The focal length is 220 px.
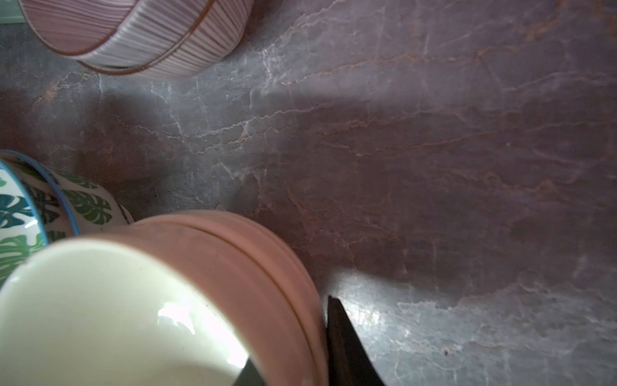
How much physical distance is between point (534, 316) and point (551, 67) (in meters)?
0.115

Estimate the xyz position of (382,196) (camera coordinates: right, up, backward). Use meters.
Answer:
(0.045, -0.004, -0.125)

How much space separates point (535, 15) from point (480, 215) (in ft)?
0.306

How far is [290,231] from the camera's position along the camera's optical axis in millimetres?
140

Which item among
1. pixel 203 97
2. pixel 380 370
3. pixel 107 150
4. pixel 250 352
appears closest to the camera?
pixel 250 352

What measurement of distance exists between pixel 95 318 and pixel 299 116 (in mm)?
128

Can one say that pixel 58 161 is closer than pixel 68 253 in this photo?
No

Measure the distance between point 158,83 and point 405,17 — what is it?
170 mm

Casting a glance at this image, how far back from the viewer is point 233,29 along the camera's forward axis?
0.105 m

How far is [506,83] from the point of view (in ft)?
0.355

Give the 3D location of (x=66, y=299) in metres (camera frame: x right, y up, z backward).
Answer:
(-0.079, -0.034, -0.072)

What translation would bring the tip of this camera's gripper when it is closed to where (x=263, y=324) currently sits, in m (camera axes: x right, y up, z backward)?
(-0.011, 0.018, 0.039)

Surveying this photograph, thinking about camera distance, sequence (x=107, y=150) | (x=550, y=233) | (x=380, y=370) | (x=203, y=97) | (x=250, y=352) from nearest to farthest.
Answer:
1. (x=250, y=352)
2. (x=550, y=233)
3. (x=380, y=370)
4. (x=203, y=97)
5. (x=107, y=150)

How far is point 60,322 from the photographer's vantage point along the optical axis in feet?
0.246

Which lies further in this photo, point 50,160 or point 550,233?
point 50,160

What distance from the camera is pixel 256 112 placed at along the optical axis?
0.143 m

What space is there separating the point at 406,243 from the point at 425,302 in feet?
0.105

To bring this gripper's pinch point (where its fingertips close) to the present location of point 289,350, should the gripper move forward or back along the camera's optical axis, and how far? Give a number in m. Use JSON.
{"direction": "back", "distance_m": 0.036}

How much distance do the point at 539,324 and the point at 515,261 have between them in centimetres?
3.1

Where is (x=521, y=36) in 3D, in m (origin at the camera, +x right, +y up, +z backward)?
(0.107, 0.069, -0.106)

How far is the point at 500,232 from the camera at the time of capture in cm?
11.1

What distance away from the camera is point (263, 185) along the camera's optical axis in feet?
0.472

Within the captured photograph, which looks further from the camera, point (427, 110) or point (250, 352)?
point (427, 110)

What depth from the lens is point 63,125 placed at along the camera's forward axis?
18.9 centimetres

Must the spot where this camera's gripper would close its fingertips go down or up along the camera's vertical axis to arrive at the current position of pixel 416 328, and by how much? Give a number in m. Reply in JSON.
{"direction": "down", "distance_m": 0.024}

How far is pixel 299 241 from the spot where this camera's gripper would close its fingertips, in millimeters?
48

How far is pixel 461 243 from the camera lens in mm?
116
